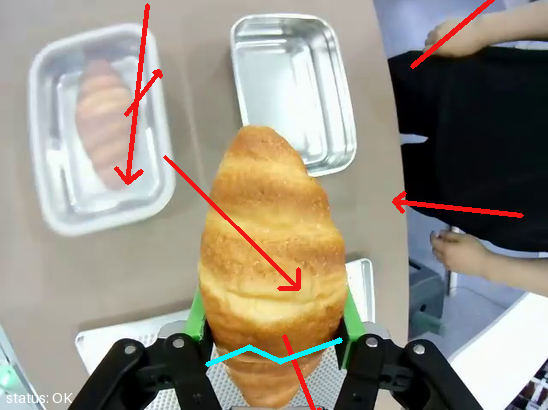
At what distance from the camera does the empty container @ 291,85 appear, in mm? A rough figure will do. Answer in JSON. {"result_mm": 370}
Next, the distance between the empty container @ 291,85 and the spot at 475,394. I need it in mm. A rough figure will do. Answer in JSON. {"result_mm": 940}
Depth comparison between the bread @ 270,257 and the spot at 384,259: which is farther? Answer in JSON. {"result": "spot at 384,259"}
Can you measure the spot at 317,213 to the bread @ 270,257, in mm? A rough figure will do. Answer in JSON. {"result_mm": 26}
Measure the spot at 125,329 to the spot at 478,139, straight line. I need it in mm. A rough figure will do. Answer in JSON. {"result_mm": 601}
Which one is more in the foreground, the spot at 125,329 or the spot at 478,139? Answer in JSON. {"result": "spot at 125,329"}
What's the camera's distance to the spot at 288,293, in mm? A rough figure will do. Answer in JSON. {"result_mm": 100}
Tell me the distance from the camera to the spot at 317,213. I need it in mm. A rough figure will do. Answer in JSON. {"result_mm": 115}
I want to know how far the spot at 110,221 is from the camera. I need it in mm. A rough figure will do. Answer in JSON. {"result_mm": 256}
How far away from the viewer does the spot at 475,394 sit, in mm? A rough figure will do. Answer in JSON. {"result_mm": 652}
